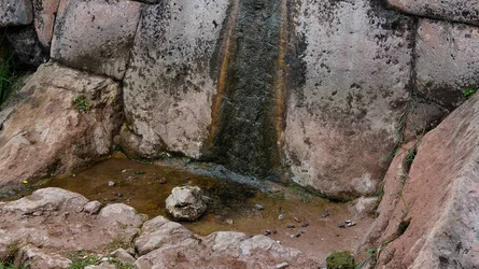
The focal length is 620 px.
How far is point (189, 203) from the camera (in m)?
3.023
